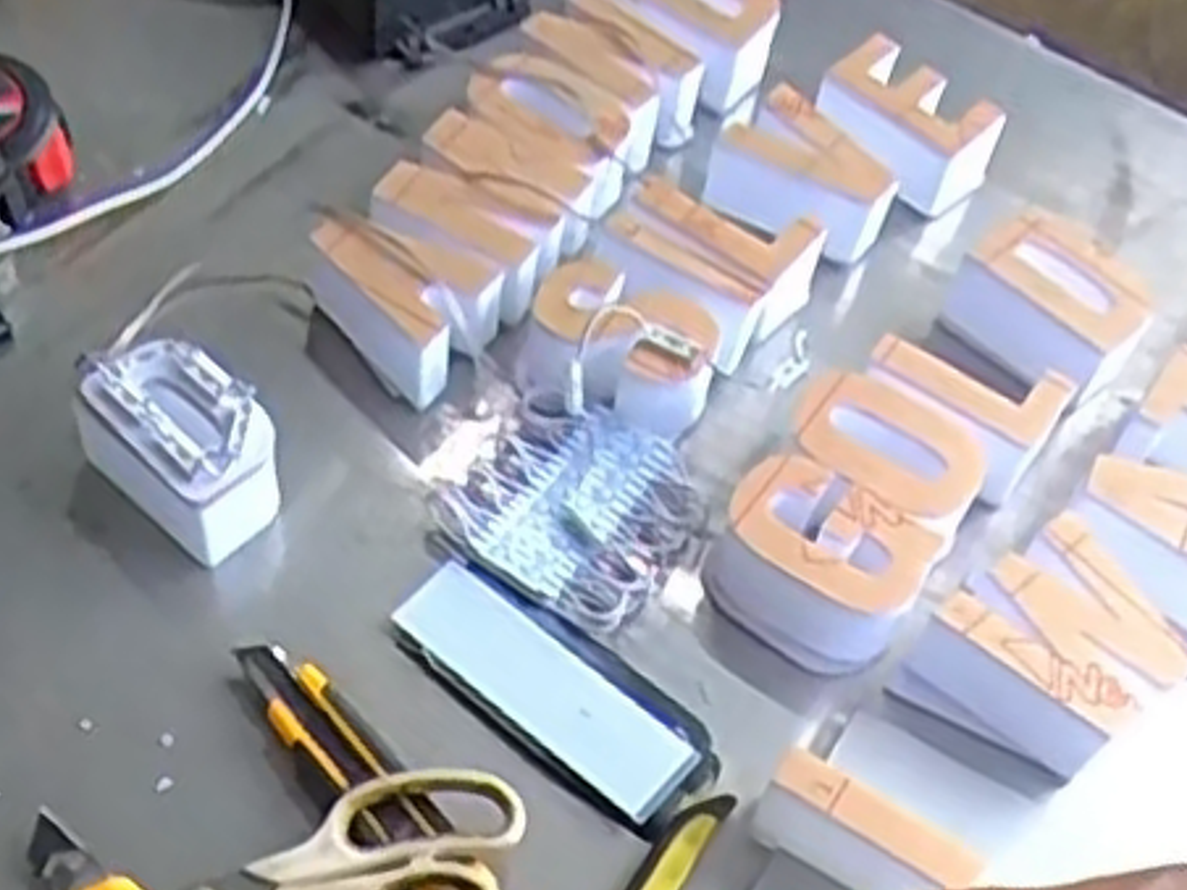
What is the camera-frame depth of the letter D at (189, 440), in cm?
67.3
